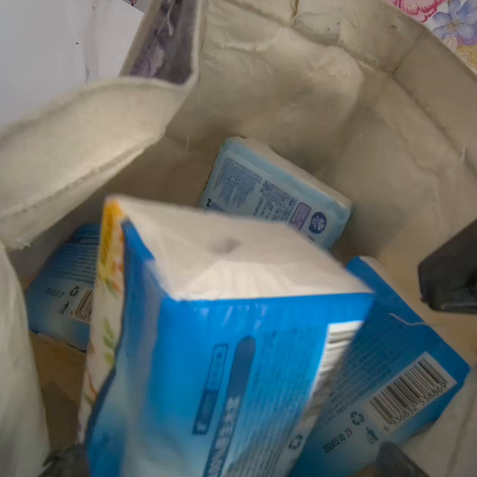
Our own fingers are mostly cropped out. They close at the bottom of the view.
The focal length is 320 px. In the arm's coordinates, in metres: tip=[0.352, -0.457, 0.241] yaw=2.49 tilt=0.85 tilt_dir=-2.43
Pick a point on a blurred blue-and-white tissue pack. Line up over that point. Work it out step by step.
Blurred blue-and-white tissue pack: pixel (215, 374)
Spot straight below the gripper: (224, 457)
Offset right in the image ~ -0.007 m
Offset up in the image ~ 0.022 m
Image right, in the arm's axes = (cos(yaw), sin(yaw)) = (cos(2.49), sin(2.49)) = (-0.795, 0.606)
Image up, in the arm's axes = (-sin(yaw), cos(yaw)) = (-0.606, -0.795)
Move = offset right * image right + offset up * image up = -0.007 * (-0.795, 0.606) + 0.022 * (-0.606, -0.795) = (-0.008, -0.022) m
New position = tip + move = (0.352, -0.457) + (-0.008, -0.022) = (0.344, -0.479) m
Length of the move = sqrt((-0.008)**2 + (-0.022)**2) = 0.023 m
Lined up to begin with (within 0.02 m)? 0.023 >= 0.02, so no
